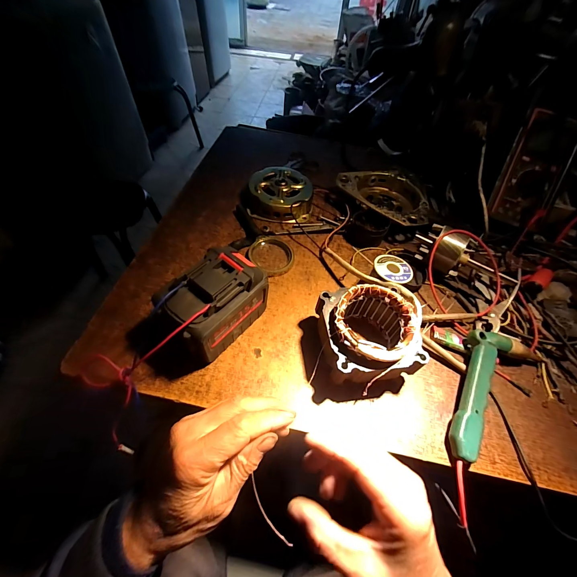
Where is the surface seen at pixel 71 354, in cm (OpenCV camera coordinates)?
(-24.7, 7.5, 33.1)

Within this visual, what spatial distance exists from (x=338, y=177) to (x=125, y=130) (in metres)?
1.712

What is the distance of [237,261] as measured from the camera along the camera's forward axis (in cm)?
32.4

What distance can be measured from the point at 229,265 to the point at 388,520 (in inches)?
10.18

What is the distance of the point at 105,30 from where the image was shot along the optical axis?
1.407 metres

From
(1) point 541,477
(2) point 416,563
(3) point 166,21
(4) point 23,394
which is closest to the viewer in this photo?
(2) point 416,563

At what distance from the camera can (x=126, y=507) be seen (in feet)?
0.785

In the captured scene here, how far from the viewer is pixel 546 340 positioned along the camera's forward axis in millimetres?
384

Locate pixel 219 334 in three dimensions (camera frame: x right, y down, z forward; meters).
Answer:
(-0.075, 0.050, 0.315)

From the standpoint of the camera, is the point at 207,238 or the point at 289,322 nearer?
the point at 289,322

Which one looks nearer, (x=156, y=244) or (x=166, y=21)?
(x=156, y=244)

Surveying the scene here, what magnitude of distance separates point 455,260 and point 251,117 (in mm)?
2652

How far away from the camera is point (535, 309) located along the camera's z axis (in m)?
0.403

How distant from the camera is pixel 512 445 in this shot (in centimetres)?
31.8

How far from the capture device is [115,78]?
153.8cm

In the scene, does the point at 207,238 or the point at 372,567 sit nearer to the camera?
the point at 372,567

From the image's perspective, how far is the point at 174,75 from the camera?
7.303 feet

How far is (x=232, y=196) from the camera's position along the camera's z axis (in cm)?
52.3

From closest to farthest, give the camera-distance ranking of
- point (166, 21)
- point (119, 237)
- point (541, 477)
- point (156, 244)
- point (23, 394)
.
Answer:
point (541, 477)
point (156, 244)
point (119, 237)
point (23, 394)
point (166, 21)

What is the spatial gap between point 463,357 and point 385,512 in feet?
0.812

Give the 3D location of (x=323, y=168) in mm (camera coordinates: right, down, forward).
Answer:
(72, -247, 598)

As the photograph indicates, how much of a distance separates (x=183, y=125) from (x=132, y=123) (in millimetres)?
818

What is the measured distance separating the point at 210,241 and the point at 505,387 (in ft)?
1.469
